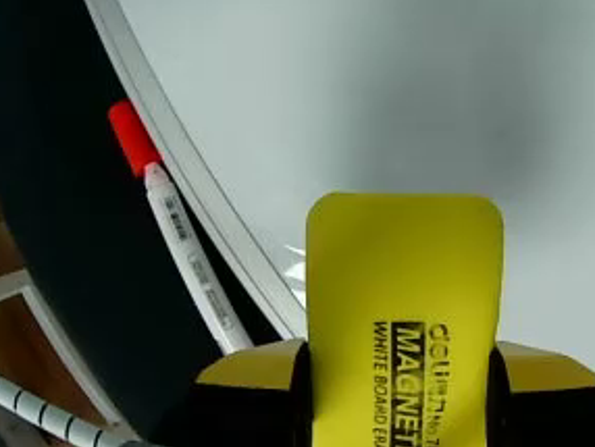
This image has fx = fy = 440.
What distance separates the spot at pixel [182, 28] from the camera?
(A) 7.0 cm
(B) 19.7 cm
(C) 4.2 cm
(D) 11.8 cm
B
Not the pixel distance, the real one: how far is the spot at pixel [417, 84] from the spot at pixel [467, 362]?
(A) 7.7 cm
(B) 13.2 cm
B
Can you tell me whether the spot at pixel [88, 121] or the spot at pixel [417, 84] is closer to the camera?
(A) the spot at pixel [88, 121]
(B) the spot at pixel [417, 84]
B
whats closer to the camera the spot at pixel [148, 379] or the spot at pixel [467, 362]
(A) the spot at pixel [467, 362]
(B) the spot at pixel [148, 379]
A
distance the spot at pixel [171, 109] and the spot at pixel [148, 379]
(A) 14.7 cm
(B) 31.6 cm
A
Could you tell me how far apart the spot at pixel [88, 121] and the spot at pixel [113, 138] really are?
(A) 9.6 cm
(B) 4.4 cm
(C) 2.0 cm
C
